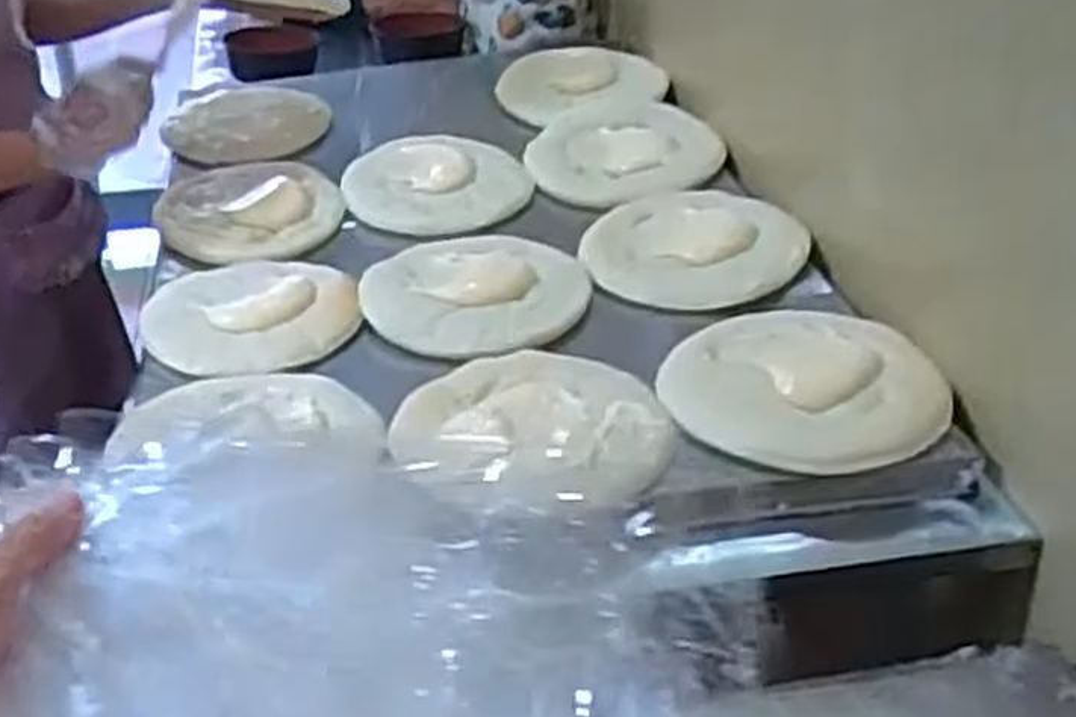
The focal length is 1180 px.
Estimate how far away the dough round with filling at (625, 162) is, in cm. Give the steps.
Edges: (530, 176), (713, 130)
Real span ≈ 21.2 cm
Span in the image = √((713 - 530)² + (176 - 130)²) = 189 px
Depth = focal length × real span / span in the image = 1180 × 21.2 / 189 = 132.4 cm
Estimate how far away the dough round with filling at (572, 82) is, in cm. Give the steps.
Edges: (496, 101), (657, 65)
Real span ≈ 21.0 cm
Span in the image = √((657 - 496)² + (101 - 65)²) = 165 px
Depth = focal length × real span / span in the image = 1180 × 21.0 / 165 = 150.2 cm
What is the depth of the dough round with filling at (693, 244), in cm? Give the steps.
Edges: (578, 250), (812, 250)
Real span ≈ 22.2 cm
Span in the image = 812 - 578 = 234 px
Depth = focal length × real span / span in the image = 1180 × 22.2 / 234 = 111.9 cm
